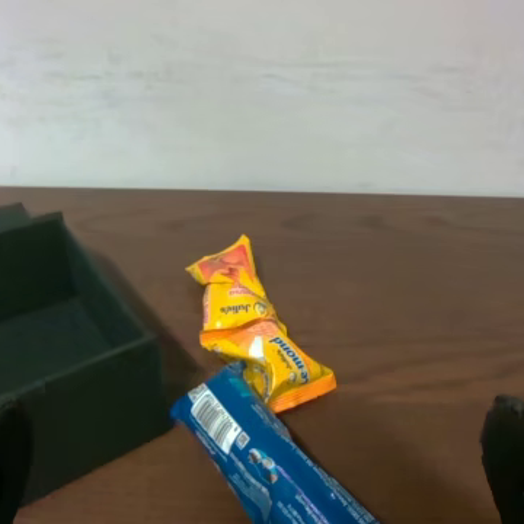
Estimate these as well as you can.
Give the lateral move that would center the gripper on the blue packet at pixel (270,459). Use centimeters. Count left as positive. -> -0.9
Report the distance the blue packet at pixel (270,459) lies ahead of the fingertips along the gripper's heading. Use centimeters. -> 9.7
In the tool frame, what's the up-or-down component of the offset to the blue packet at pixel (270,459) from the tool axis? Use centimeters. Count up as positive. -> -11.3
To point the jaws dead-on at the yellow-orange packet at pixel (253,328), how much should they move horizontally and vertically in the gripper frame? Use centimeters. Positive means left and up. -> (-0.1, -10.5)
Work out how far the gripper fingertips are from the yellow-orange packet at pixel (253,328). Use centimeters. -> 22.9
